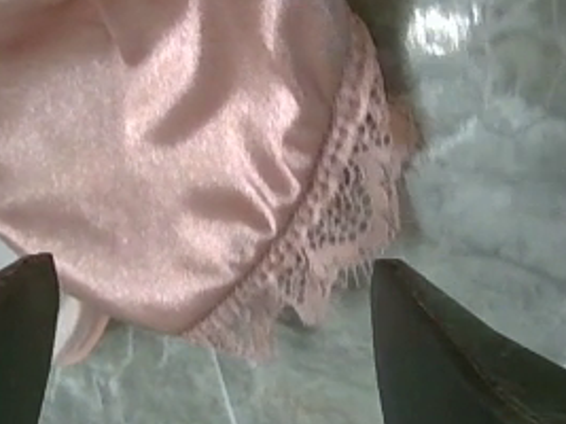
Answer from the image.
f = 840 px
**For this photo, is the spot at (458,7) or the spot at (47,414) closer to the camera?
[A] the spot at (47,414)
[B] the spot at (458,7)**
[B]

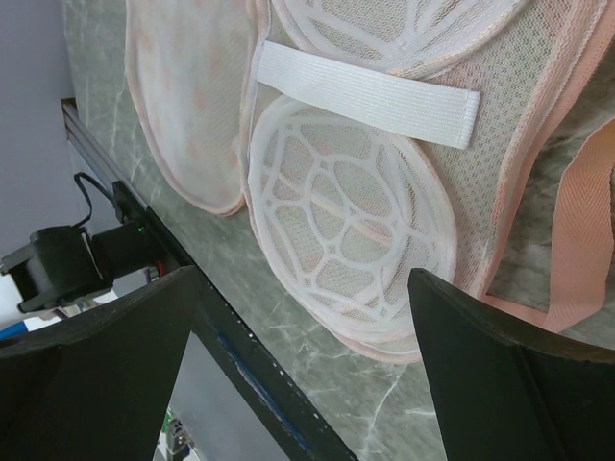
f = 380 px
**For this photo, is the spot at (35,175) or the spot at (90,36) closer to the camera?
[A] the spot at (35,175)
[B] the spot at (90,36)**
[B]

